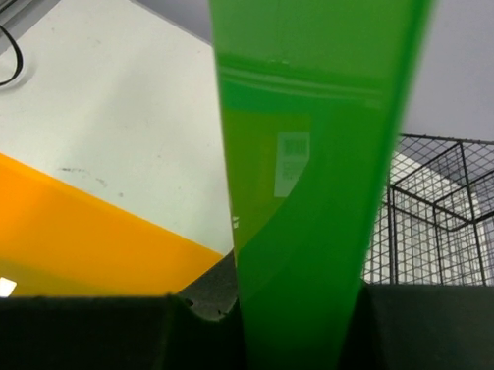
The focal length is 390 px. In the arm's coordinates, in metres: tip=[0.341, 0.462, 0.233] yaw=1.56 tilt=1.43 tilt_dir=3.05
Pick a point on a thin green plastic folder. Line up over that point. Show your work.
Thin green plastic folder: at (320, 12)
Going straight down, the gripper lands at: (140, 333)
Gap right in the image ≈ -0.045 m (as if seen from straight overhead; perspective puts the point's pixel right of the landing spot)
Gap up in the image ≈ -0.015 m (as if seen from straight overhead; perspective puts the point's pixel above the landing spot)
Image right, in the arm's axes = (cos(yaw), sin(yaw)) = (cos(1.56), sin(1.56)) = (0.011, 1.000)
Image up, in the arm's axes = (-sin(yaw), cos(yaw)) = (-1.000, 0.011)
Move = gap right × image right + gap up × image up = -0.045 × (0.011, 1.000) + (-0.015) × (-1.000, 0.011) = (0.015, -0.045) m
New position = tip + move = (0.341, 0.462) + (0.015, -0.045) = (0.356, 0.417) m
Length of the move = √(0.015² + (-0.045)²) = 0.047 m
Already lined up (within 0.02 m)? 0.047 ≥ 0.02, so no
